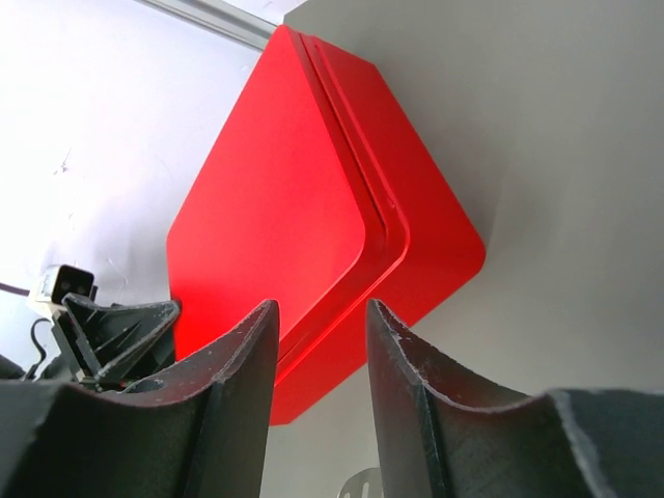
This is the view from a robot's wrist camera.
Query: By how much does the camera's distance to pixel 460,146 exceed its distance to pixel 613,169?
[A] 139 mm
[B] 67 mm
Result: B
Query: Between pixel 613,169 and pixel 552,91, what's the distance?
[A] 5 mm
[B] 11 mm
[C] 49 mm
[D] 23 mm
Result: C
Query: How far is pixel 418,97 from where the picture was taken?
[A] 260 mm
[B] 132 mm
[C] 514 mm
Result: A
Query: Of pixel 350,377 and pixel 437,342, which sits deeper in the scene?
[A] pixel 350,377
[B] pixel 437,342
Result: A
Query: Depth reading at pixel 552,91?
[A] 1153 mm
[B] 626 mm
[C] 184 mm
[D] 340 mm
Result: C
